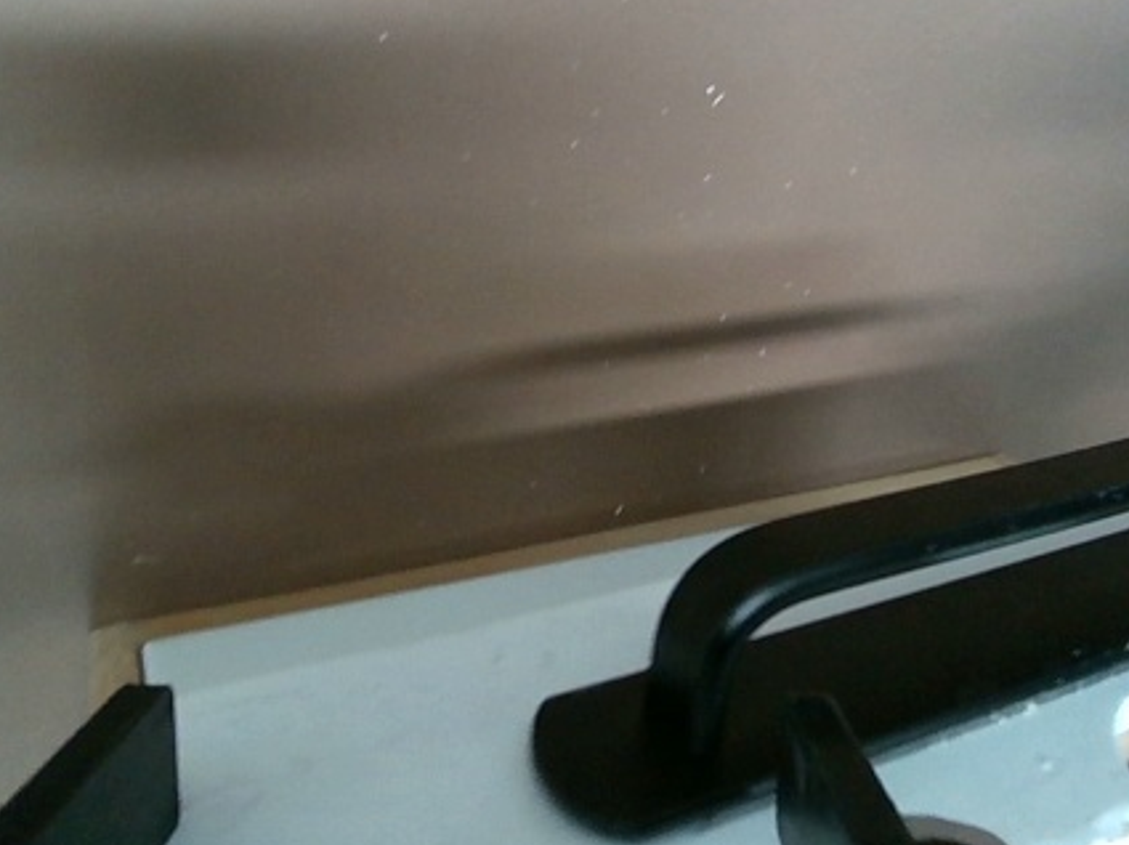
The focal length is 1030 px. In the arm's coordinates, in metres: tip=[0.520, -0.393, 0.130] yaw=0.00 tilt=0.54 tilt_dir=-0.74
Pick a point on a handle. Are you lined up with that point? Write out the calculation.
Handle: pixel (766, 569)
Spot straight below the gripper: (296, 363)
Gap right in the image ≈ 0.062 m
Gap up in the image ≈ 0.000 m
Image right, in the arm's axes = (cos(yaw), sin(yaw)) = (cos(0.00), sin(0.00)) = (1.000, 0.000)
Image up, in the arm's axes = (-sin(yaw), cos(yaw)) = (0.000, 1.000)
Move = gap right × image right + gap up × image up = 0.062 × (1.000, 0.000) + 0.000 × (0.000, 1.000) = (0.062, 0.000) m
Target = tip + move = (0.520, -0.393) + (0.062, 0.000) = (0.582, -0.393) m
Length of the move = √(0.062² + 0.000²) = 0.062 m
Lined up (within 0.02 m)? 0.062 ≥ 0.02, so no
